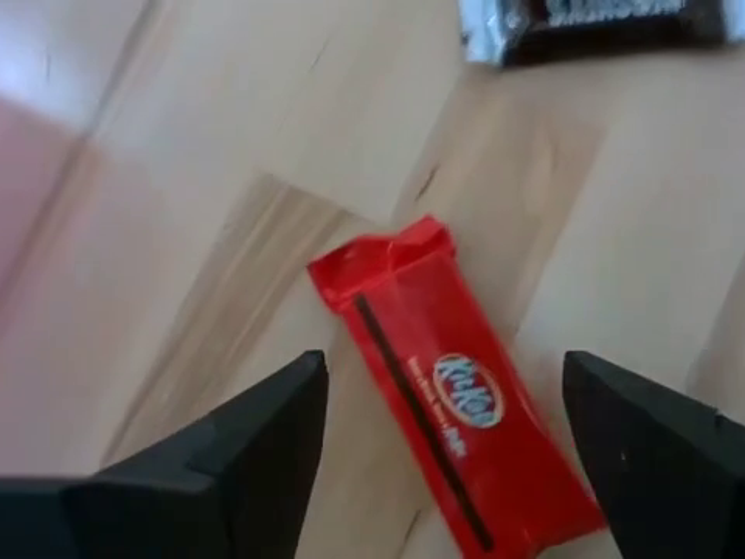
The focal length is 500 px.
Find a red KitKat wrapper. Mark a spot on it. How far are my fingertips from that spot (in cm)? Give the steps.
Where the fingertips would meet: pixel (448, 372), depth ~ 11.0 cm
Red KitKat wrapper: pixel (516, 505), depth ~ 11.5 cm
Forward = object depth - fingertip depth = 11.5 - 11.0 = 0.5 cm
Right of the fingertips ~ 1.6 cm
Down from the fingertips ~ 3.2 cm
Straight-line distance = sqrt(forward**2 + right**2 + down**2) = sqrt(0.5**2 + 1.6**2 + 3.2**2) = 3.6 cm
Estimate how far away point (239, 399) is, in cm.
8.0
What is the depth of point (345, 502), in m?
0.13
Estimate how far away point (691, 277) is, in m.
0.13
